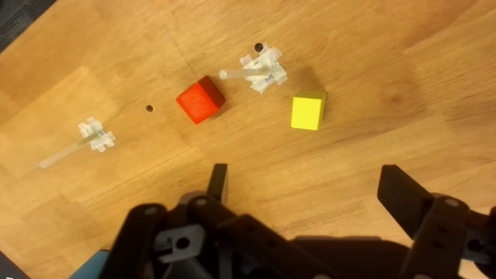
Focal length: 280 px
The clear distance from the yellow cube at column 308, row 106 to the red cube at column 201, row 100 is 7.8 centimetres.
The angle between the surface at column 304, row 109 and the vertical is 80 deg.
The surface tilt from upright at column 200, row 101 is 90 deg.
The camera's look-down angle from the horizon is 60 deg.
